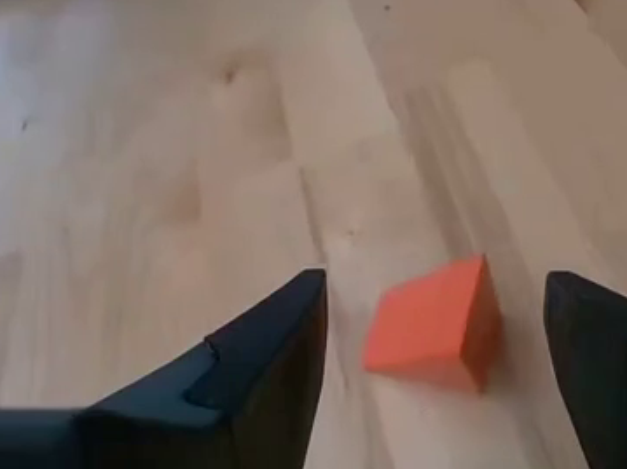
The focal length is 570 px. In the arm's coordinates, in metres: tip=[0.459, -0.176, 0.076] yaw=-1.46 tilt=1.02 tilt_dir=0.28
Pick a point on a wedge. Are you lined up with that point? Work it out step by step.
Wedge: pixel (432, 321)
Going straight down, the gripper lands at: (489, 422)
Gap right in the image ~ -0.010 m
Gap up in the image ~ 0.018 m
Image right, in the arm's axes = (cos(yaw), sin(yaw)) = (cos(-1.46), sin(-1.46)) = (0.111, -0.994)
Image up, in the arm's axes = (-sin(yaw), cos(yaw)) = (0.994, 0.111)
Move = gap right * image right + gap up * image up = -0.010 * (0.111, -0.994) + 0.018 * (0.994, 0.111) = (0.017, 0.012) m
Goal = tip + move = (0.459, -0.176) + (0.017, 0.012) = (0.476, -0.164) m
Distance to move = sqrt(0.017**2 + 0.012**2) = 0.021 m
Lined up (within 0.02 m)? 0.021 >= 0.02, so no
